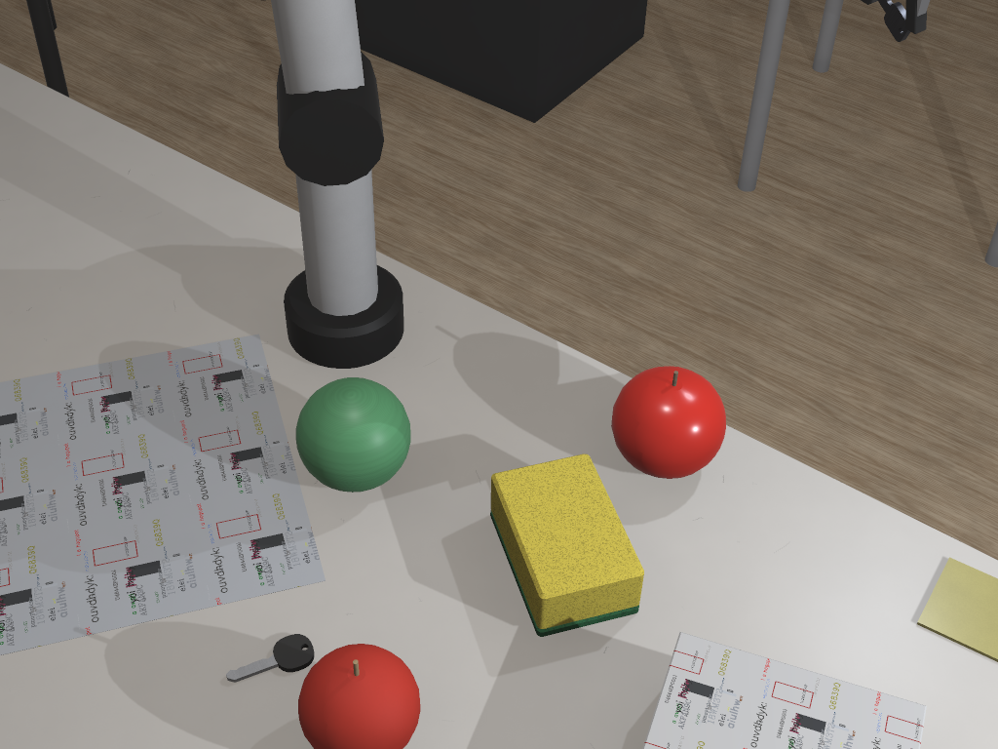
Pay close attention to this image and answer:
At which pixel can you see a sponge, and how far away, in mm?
(565, 544), 747 mm

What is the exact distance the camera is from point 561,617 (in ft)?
2.43

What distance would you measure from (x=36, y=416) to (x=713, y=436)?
414 mm

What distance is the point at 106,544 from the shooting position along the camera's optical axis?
787 millimetres

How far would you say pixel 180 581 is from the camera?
30.31 inches

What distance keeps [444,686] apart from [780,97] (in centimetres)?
177.3

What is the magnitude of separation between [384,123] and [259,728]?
5.363 ft

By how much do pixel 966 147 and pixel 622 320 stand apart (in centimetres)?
71.5

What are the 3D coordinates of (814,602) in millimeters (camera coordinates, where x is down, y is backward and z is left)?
(126, -769, -175)

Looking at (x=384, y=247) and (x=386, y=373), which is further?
(x=384, y=247)

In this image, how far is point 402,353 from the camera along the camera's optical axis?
2.968 ft

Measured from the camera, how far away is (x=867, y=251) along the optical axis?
2.02 m

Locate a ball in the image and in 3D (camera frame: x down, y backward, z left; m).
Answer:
(353,434), at (0.033, -0.773, 0.081)

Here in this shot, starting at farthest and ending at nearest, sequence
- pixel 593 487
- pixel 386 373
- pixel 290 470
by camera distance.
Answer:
pixel 386 373 → pixel 290 470 → pixel 593 487

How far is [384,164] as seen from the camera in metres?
2.15

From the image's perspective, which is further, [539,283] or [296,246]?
[539,283]

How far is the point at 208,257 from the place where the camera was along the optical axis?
970 mm

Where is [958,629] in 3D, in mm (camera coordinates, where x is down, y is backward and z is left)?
(139, -755, -250)

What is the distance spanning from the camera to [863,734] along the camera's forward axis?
2.169ft
